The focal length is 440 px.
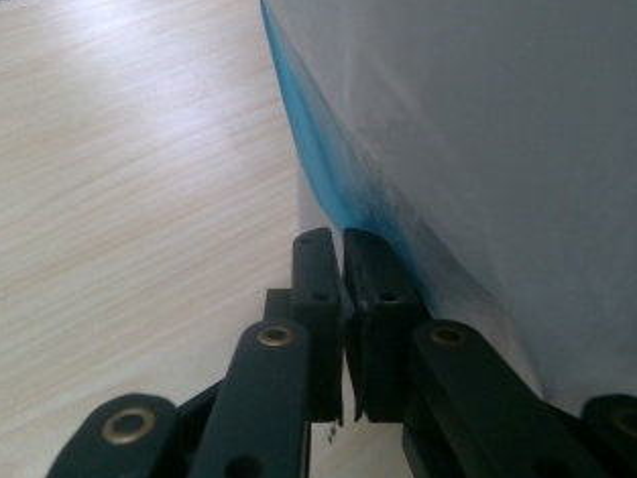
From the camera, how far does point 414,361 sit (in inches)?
2.94

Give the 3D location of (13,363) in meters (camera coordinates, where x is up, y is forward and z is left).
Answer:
(-0.049, 0.166, 0.120)

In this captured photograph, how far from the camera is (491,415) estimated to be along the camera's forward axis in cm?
5.8

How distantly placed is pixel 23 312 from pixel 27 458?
60 mm

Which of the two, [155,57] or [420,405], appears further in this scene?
[155,57]

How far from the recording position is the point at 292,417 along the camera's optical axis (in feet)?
0.184

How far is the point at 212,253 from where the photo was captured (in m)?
0.203

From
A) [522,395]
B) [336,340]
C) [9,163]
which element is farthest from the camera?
[9,163]

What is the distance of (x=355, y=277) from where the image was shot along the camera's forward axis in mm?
95

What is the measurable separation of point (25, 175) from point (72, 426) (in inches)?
5.49

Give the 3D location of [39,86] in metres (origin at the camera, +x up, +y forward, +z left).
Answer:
(0.097, 0.270, 0.178)

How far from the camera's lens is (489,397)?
0.061 m

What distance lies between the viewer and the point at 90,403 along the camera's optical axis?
15.9cm

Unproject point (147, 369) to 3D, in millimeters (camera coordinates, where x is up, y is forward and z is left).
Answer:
(-51, 169, 67)

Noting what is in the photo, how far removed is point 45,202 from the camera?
0.215 m

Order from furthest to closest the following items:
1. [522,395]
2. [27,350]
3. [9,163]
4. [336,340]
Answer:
[9,163], [27,350], [336,340], [522,395]

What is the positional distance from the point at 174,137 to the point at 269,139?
5.5 centimetres

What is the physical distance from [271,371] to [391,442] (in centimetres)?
11.3

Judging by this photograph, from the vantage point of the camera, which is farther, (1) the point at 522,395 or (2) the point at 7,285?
(2) the point at 7,285

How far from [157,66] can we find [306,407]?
28.7 centimetres

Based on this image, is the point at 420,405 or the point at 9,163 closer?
the point at 420,405

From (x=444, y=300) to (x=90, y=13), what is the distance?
13.70 inches

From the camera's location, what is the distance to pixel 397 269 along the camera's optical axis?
0.094 metres
